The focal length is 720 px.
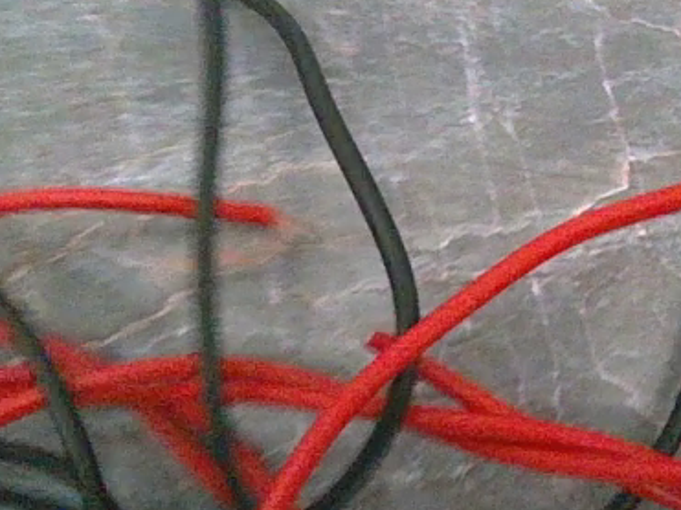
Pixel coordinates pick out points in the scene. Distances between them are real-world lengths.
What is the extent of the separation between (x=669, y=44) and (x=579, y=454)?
0.215 ft

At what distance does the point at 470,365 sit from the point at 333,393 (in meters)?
0.022

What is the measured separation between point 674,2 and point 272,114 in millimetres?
67

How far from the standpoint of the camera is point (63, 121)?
0.130 metres

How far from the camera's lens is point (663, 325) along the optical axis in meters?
0.105

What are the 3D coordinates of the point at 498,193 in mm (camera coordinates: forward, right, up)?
(113, 25, 10)

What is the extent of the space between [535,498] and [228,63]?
87mm

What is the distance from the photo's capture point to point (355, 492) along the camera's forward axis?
11.2cm

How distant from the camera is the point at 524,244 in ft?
0.341

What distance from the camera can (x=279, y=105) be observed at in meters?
0.122

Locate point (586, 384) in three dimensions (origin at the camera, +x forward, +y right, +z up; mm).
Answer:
(107, 38, -20)

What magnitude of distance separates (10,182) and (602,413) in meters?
0.106

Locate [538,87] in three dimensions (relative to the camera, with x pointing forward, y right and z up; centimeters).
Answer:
(11.3, 3.2, 2.7)

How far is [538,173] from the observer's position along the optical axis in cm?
11.2

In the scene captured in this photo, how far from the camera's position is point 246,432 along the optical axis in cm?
11.8

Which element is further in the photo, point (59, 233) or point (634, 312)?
point (59, 233)

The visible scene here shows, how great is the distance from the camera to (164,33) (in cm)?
12.8

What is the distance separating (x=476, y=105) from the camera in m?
0.115

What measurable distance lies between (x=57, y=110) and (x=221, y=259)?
39 millimetres
